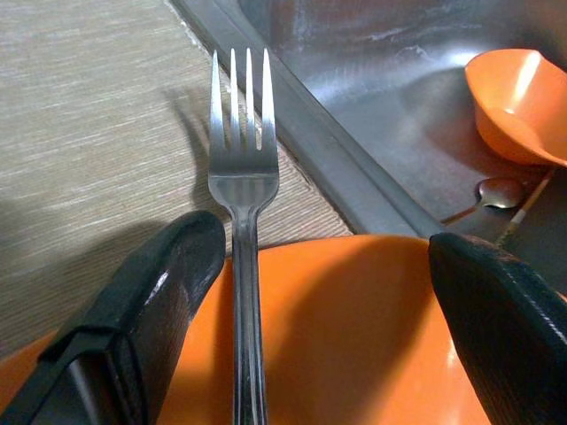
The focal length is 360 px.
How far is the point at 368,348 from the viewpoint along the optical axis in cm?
9.8

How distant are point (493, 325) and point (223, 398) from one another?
63 millimetres

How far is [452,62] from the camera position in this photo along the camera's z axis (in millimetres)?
488

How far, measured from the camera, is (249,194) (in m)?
0.12

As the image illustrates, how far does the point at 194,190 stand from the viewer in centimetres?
14.1

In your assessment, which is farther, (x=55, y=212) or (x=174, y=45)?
(x=174, y=45)

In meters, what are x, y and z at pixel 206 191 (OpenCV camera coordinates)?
(-0.030, -0.009, 0.142)

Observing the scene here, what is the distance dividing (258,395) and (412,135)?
0.41m

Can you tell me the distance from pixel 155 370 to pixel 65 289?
6.7 centimetres

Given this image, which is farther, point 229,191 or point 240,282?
point 229,191

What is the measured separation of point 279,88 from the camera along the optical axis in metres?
0.18

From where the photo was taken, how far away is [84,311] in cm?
6.3

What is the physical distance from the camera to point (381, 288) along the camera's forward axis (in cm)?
10.5

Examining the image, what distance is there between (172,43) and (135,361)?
18.2cm

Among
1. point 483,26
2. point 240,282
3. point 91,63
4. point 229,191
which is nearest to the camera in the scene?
point 240,282

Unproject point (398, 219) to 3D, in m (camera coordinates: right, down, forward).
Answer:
(0.047, 0.002, 0.144)

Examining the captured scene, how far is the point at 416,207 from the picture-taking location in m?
0.15
